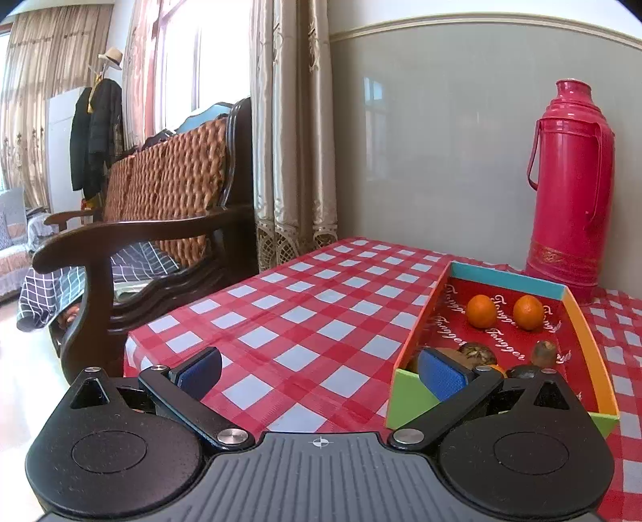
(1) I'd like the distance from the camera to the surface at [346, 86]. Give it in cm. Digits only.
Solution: 63
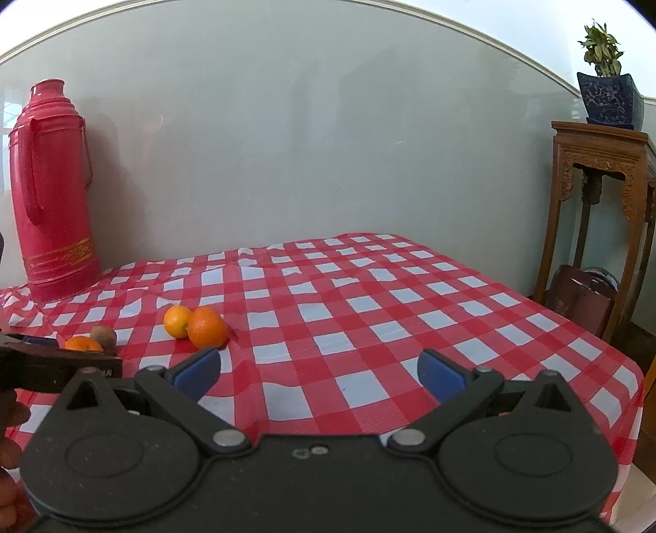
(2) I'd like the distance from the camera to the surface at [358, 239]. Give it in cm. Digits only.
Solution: 58
